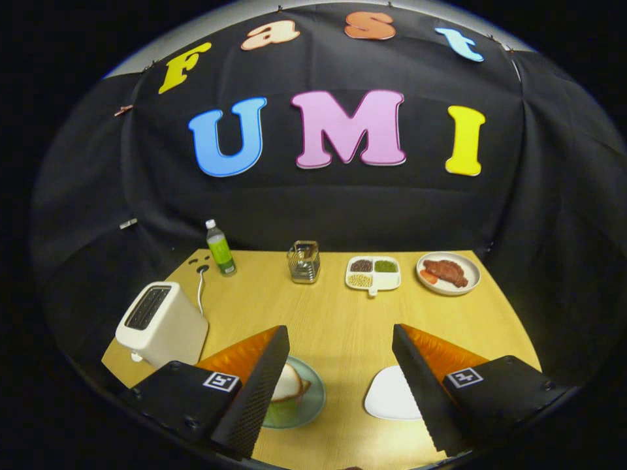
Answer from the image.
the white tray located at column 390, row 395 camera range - 24.9 centimeters.
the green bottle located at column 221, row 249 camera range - 63.8 centimeters.
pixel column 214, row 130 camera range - 64.5 centimeters.
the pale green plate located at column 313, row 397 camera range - 26.2 centimeters.
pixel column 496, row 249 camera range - 69.2 centimeters.
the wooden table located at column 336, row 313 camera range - 47.9 centimeters.
